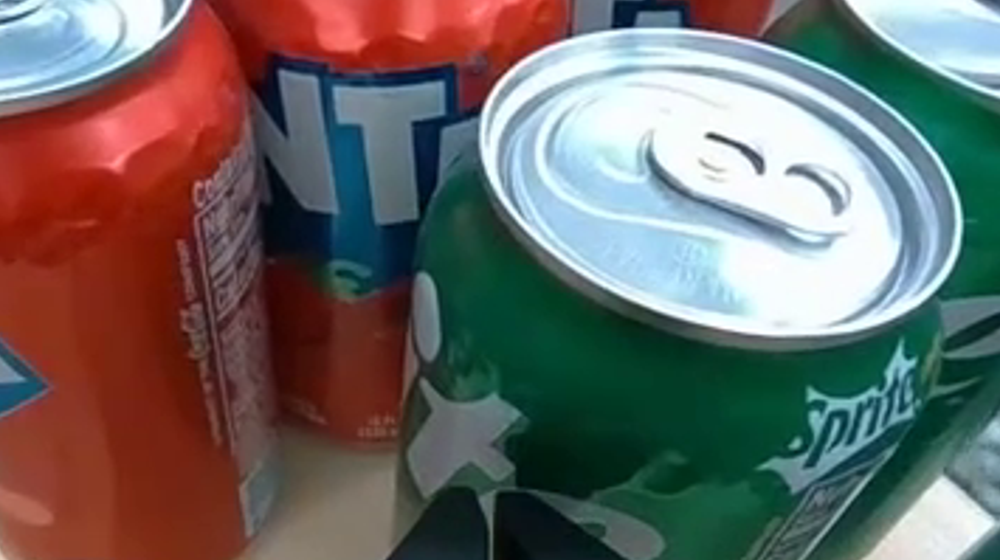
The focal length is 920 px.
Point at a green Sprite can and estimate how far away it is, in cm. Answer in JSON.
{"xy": [691, 237], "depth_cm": 9.6}
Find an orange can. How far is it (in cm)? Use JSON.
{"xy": [9, 102], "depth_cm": 10.6}
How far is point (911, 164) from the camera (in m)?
0.106
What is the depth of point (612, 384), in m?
0.095
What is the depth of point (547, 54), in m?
0.113
